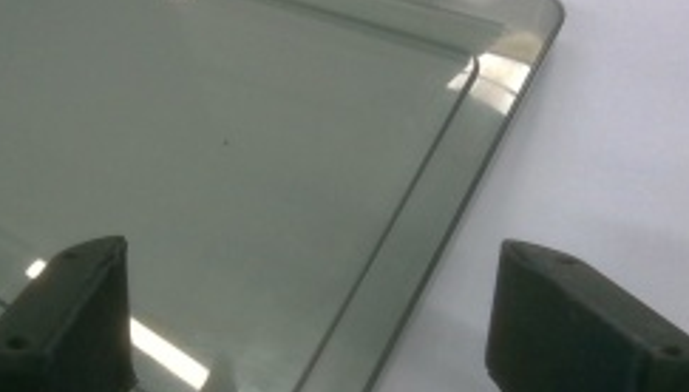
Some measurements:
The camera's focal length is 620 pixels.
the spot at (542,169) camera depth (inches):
5.9
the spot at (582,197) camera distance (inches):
5.7
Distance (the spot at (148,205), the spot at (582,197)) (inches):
4.1
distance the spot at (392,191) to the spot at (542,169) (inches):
1.3
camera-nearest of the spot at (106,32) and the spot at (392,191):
spot at (392,191)
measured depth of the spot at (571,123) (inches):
6.0
